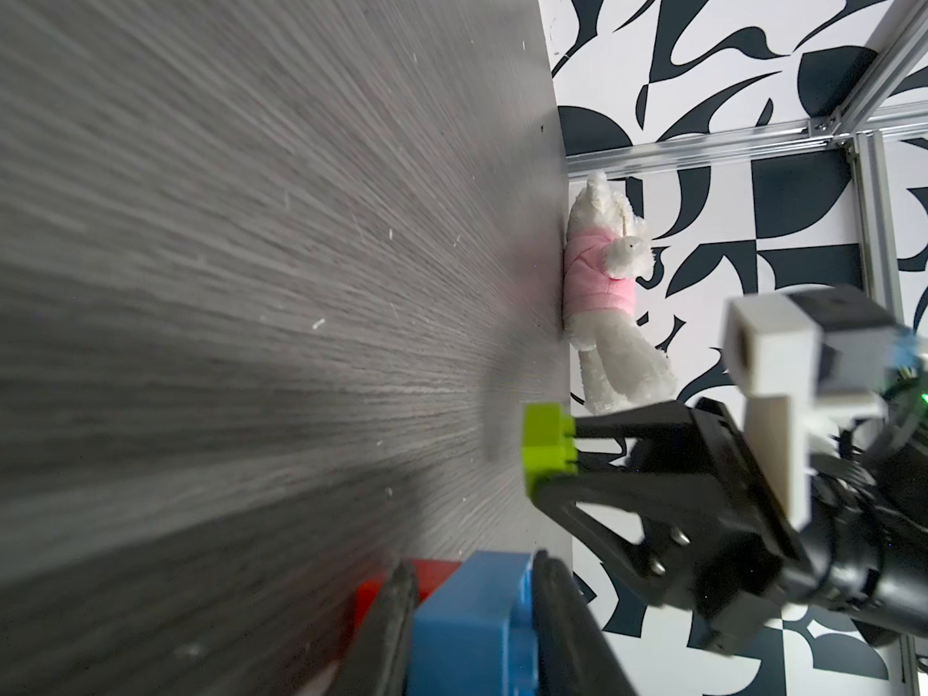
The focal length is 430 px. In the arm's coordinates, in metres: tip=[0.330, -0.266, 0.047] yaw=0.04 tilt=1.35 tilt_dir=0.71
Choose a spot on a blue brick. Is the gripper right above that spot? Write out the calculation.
Blue brick: pixel (469, 646)
Where the gripper would land: (349, 575)
Gap right in the picture ≈ -0.017 m (measured parallel to the ground, though from here the point appears right of the landing spot)
Gap up in the picture ≈ -0.004 m
Picture right, in the arm's axes = (cos(yaw), sin(yaw)) = (cos(0.04), sin(0.04)) = (0.999, 0.040)
Picture up, in the arm's axes = (-sin(yaw), cos(yaw)) = (-0.040, 0.999)
Move = gap right · picture right + gap up · picture up = -0.017 · (0.999, 0.040) + (-0.004) · (-0.040, 0.999) = (-0.017, -0.005) m
Goal = tip + move = (0.330, -0.266) + (-0.017, -0.005) = (0.313, -0.271) m
Distance to move = √((-0.017)² + (-0.005)²) = 0.018 m
Lined up (within 0.02 m)? 0.018 < 0.02, so yes
